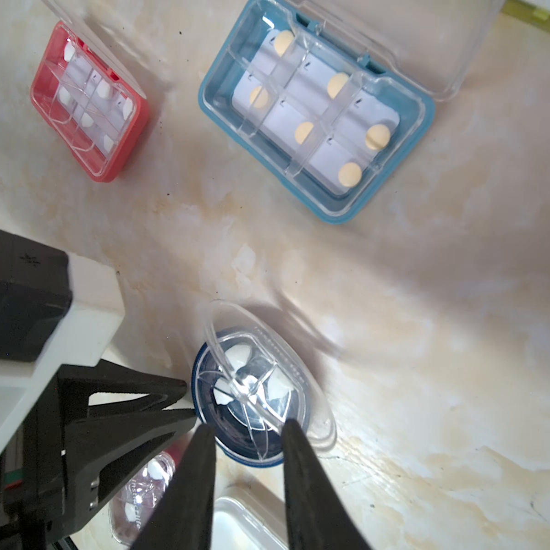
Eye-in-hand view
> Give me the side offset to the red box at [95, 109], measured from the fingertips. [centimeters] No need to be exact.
12 cm to the left.
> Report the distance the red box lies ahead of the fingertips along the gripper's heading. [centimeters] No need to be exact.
20 cm.
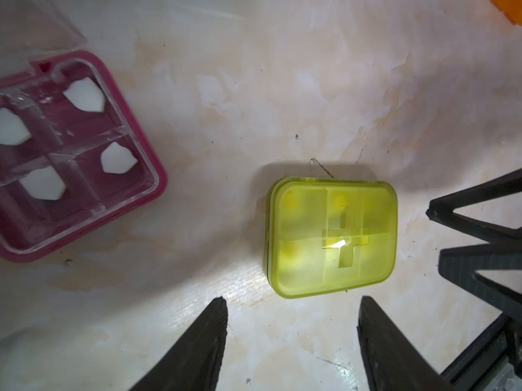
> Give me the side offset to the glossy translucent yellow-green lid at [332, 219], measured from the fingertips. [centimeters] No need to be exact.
3 cm to the right.
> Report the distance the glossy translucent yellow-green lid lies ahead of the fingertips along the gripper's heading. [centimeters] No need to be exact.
5 cm.
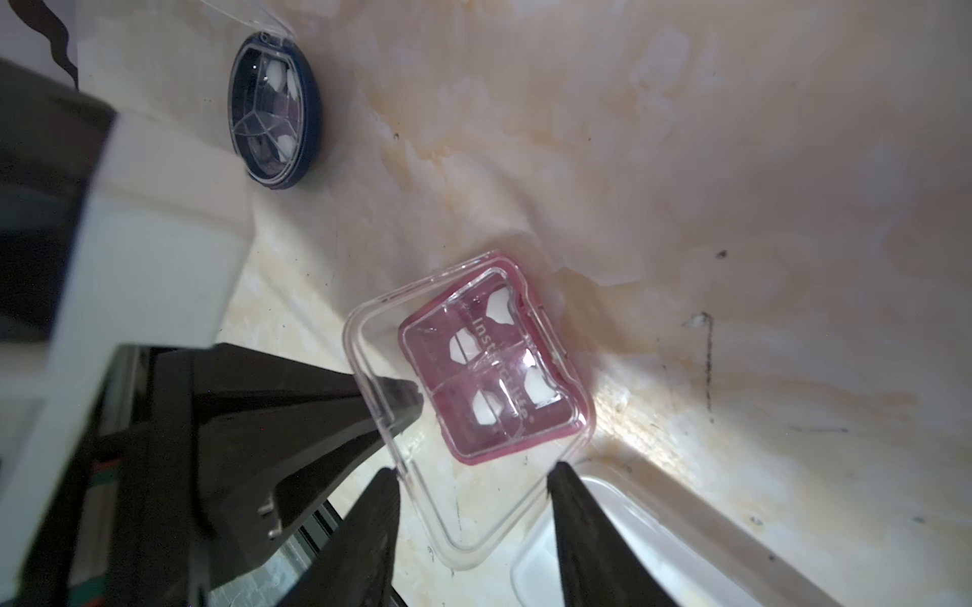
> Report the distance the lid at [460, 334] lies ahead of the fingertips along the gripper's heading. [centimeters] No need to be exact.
6 cm.
